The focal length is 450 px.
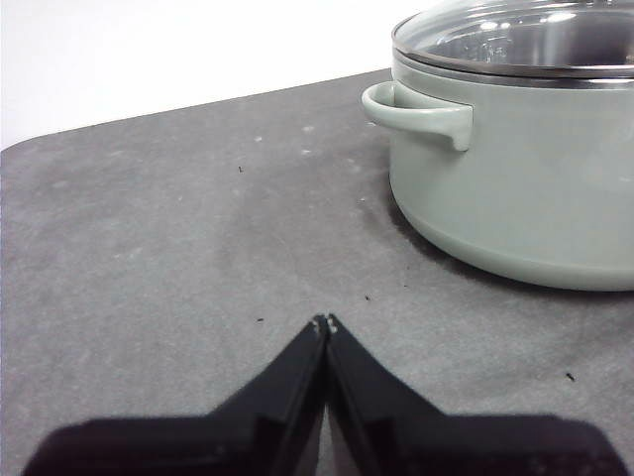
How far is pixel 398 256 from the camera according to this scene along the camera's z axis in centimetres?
33.8

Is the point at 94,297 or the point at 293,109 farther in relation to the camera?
the point at 293,109

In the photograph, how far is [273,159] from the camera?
512 mm

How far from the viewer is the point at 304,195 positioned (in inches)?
17.07

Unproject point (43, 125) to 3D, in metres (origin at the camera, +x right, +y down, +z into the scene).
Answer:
(-0.426, -0.172, 0.685)

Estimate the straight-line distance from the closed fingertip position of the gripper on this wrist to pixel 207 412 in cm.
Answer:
15.0

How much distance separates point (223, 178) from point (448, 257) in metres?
0.267

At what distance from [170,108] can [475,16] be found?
1.693ft

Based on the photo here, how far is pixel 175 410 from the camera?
0.827 feet

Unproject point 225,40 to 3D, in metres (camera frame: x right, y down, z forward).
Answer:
(-0.152, -0.304, 0.693)

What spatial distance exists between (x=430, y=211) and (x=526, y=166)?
0.255ft

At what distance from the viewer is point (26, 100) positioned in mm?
660

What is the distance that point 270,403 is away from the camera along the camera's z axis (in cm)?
8.3

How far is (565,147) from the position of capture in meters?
0.215

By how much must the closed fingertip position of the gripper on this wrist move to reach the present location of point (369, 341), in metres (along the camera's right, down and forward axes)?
(0.028, 0.036, 0.142)

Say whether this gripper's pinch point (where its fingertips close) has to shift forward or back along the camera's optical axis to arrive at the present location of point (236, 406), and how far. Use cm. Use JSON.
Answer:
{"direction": "back", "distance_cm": 5.0}

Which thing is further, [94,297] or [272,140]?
[272,140]

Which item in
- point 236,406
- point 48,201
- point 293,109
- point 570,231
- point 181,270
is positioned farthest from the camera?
point 293,109

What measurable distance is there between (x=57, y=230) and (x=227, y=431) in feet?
1.488

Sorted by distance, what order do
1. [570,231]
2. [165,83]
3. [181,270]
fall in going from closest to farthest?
[570,231] → [181,270] → [165,83]

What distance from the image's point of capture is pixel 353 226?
0.379 meters

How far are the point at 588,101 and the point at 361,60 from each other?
61.8cm

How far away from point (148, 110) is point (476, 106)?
619mm

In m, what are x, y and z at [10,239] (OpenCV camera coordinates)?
(-0.302, 0.001, 0.434)

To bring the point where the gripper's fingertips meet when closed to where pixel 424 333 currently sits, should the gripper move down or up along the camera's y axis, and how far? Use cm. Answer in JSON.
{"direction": "down", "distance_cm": 3.1}

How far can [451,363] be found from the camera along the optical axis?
0.255m

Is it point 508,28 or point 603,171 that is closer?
point 603,171
